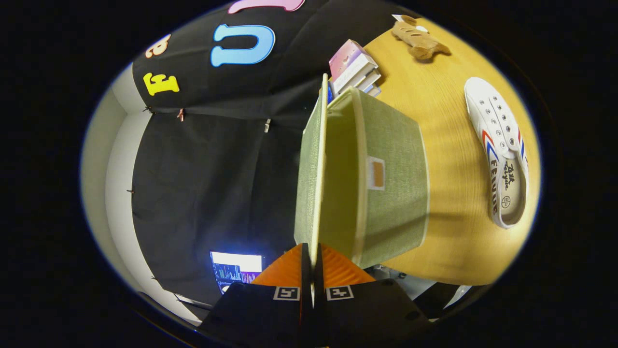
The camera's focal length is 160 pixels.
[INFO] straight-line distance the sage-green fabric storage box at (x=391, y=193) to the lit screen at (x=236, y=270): 40.8 inches
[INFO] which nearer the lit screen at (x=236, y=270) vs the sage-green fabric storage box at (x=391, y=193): the sage-green fabric storage box
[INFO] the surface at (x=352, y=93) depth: 7.5 inches
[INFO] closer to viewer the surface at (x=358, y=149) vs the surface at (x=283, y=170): the surface at (x=358, y=149)
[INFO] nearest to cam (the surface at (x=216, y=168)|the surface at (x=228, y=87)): the surface at (x=228, y=87)
